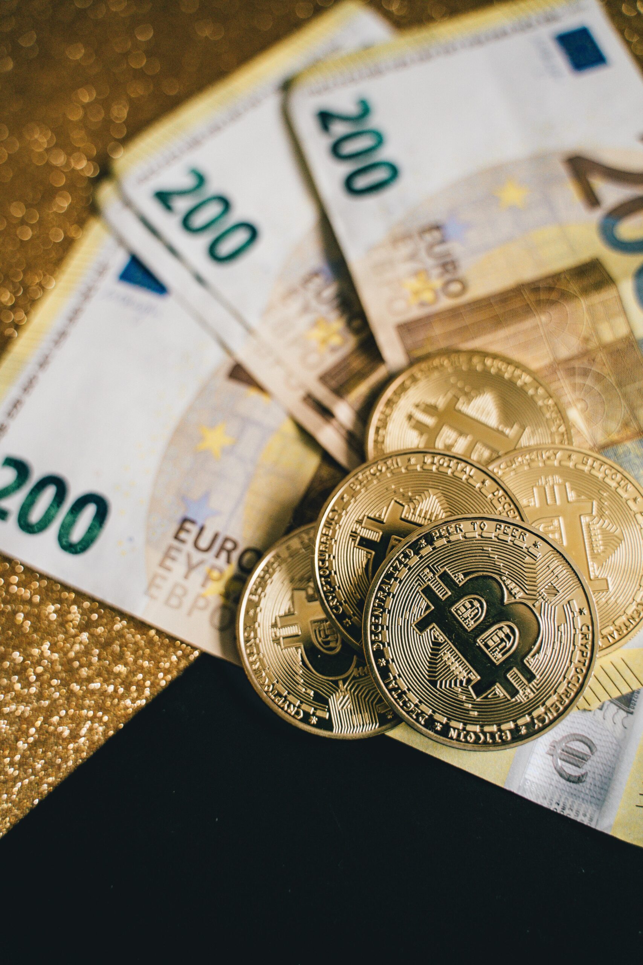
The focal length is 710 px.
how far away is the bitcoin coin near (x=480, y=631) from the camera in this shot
About 12.1 centimetres
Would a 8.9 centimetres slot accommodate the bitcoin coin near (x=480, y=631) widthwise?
Yes
